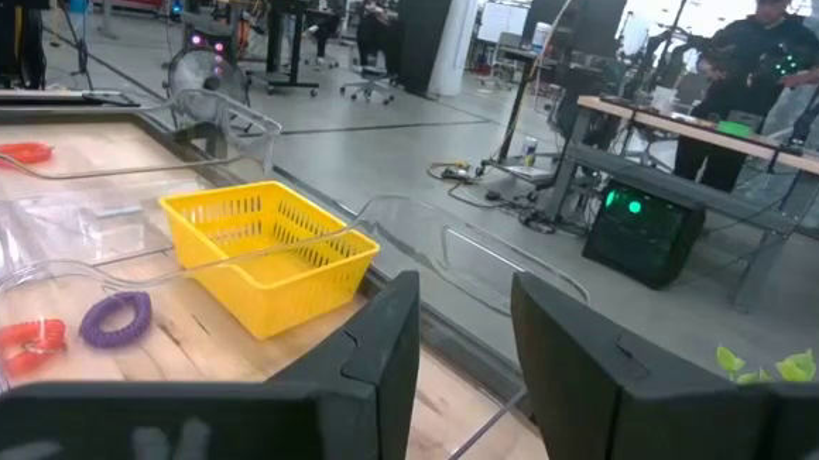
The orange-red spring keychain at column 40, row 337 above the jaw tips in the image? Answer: No
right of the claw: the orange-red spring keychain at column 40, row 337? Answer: No
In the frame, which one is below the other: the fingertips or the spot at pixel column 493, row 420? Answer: The spot at pixel column 493, row 420
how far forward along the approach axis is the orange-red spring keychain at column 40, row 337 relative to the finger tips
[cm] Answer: 14.1 centimetres
